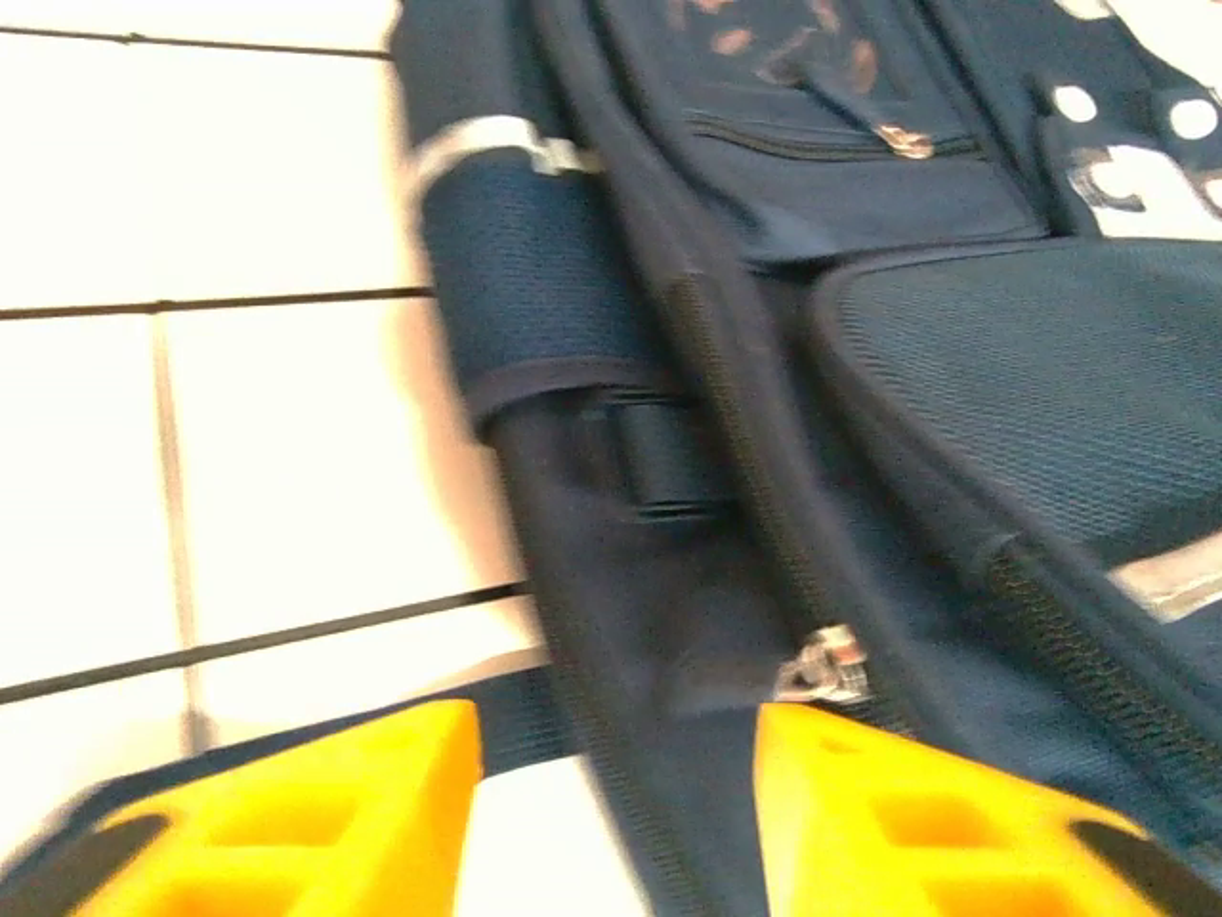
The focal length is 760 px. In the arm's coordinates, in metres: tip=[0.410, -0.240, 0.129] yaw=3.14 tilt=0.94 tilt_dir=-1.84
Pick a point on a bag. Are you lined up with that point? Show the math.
Bag: pixel (680, 297)
Going straight down, the gripper lands at: (464, 773)
Offset right in the picture ~ 0.031 m
Offset up in the picture ~ 0.101 m
Picture right, in the arm's axes = (cos(yaw), sin(yaw)) = (cos(3.14), sin(3.14)) = (-1.000, 0.002)
Picture up, in the arm's axes = (-sin(yaw), cos(yaw)) = (-0.002, -1.000)
Move = offset right * picture right + offset up * picture up = 0.031 * (-1.000, 0.002) + 0.101 * (-0.002, -1.000) = (-0.031, -0.101) m
New position = tip + move = (0.410, -0.240) + (-0.031, -0.101) = (0.379, -0.341) m
Distance to move = sqrt((-0.031)**2 + (-0.101)**2) = 0.106 m
Lined up (within 0.02 m)? 0.106 >= 0.02, so no
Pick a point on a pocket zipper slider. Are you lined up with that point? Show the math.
Pocket zipper slider: pixel (829, 667)
Going straight down, the gripper lands at: (464, 773)
Offset right in the picture ~ 0.055 m
Offset up in the picture ~ 0.017 m
Picture right, in the arm's axes = (cos(yaw), sin(yaw)) = (cos(3.14), sin(3.14)) = (-1.000, 0.002)
Picture up, in the arm's axes = (-sin(yaw), cos(yaw)) = (-0.002, -1.000)
Move = offset right * picture right + offset up * picture up = 0.055 * (-1.000, 0.002) + 0.017 * (-0.002, -1.000) = (-0.055, -0.017) m
New position = tip + move = (0.410, -0.240) + (-0.055, -0.017) = (0.355, -0.257) m
Distance to move = sqrt((-0.055)**2 + (-0.017)**2) = 0.058 m
Lined up (within 0.02 m)? 0.058 >= 0.02, so no
